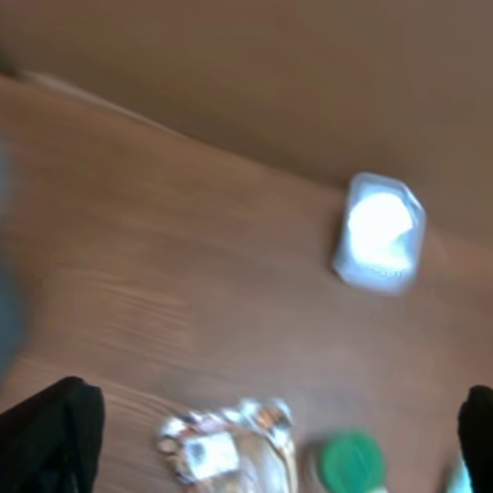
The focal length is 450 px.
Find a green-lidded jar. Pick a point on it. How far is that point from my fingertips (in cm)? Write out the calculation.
Where the fingertips would meet: pixel (272, 405), depth ≈ 9.5 cm
Green-lidded jar: pixel (349, 460), depth ≈ 44.4 cm
Ahead = object depth - fingertip depth = 44.4 - 9.5 = 34.9 cm
Right of the fingertips ≈ 7.4 cm
Down from the fingertips ≈ 18.0 cm
Straight-line distance = √(ahead² + right² + down²) = √(34.9² + 7.4² + 18.0²) = 40.0 cm
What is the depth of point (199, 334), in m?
0.560
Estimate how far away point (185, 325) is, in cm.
56.2
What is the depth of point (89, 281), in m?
0.563
